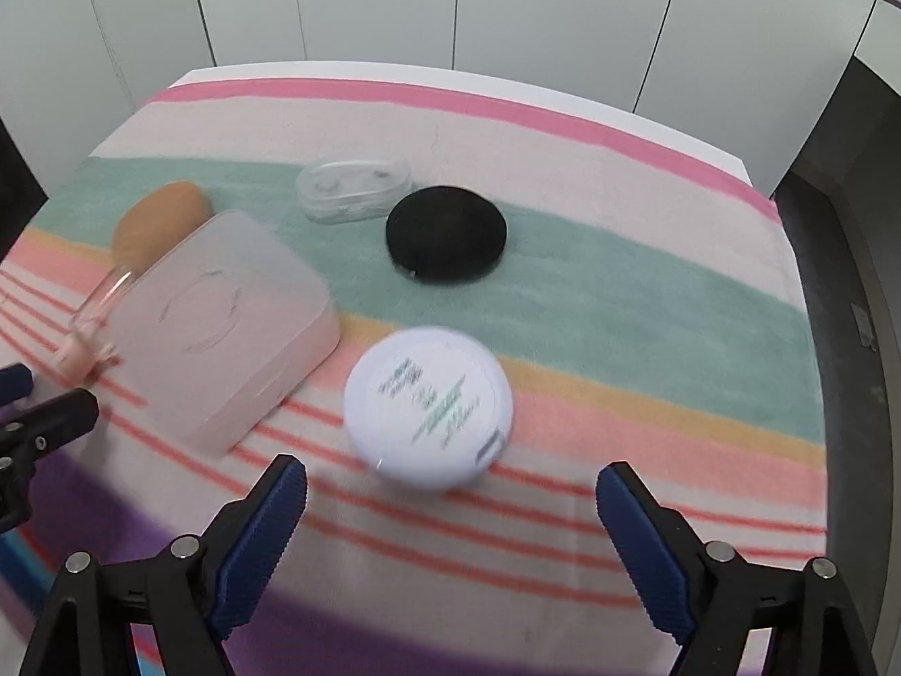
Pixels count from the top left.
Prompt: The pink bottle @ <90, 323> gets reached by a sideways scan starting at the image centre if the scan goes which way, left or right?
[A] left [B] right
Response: A

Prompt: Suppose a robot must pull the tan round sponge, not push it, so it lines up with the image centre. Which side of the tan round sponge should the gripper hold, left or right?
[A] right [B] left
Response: A

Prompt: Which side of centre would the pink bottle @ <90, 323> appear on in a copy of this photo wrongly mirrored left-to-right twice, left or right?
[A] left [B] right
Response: A

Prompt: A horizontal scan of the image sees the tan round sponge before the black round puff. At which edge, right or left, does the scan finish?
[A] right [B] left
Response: A

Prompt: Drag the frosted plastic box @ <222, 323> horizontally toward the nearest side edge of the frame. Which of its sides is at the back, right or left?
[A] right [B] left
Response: A

